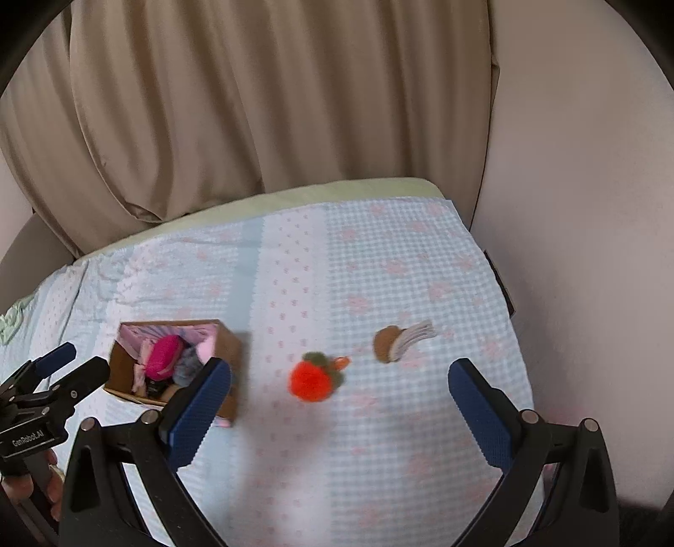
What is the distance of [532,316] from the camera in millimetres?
541

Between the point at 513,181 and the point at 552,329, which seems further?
the point at 513,181

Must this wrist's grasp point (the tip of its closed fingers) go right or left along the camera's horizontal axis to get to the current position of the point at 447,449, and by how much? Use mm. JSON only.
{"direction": "right", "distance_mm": 172}

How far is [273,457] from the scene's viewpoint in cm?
35.2

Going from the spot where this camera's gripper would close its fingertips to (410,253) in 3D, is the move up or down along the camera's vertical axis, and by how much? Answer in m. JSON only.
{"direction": "up", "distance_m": 0.109}

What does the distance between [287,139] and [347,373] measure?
70.5cm

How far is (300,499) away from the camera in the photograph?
30.1cm

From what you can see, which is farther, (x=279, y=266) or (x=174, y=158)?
(x=174, y=158)

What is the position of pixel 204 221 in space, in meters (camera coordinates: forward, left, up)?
(0.780, 0.449, 0.215)

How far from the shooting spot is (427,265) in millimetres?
546

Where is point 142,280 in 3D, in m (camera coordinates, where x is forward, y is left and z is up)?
(0.656, 0.619, 0.015)

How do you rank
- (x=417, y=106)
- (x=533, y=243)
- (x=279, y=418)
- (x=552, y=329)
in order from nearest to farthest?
1. (x=279, y=418)
2. (x=552, y=329)
3. (x=533, y=243)
4. (x=417, y=106)

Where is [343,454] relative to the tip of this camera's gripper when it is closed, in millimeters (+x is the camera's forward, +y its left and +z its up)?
(216, -9, -231)

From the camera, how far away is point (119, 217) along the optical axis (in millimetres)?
784

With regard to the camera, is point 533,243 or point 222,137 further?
point 222,137

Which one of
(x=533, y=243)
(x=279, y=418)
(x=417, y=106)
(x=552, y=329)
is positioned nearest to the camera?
(x=279, y=418)

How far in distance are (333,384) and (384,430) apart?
0.118 m

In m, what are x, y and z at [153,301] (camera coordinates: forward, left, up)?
(0.595, 0.516, -0.047)

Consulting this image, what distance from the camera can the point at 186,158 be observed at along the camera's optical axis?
68.6 centimetres

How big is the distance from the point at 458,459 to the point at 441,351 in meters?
0.196

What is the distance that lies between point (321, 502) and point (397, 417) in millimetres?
189

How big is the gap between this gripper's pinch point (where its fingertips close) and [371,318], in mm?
367

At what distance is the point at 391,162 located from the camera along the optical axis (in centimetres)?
79.8

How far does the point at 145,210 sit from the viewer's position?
2.559 feet

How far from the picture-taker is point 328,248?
615mm

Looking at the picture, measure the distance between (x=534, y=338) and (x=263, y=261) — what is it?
73.8cm

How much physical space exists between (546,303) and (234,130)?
102.6 cm
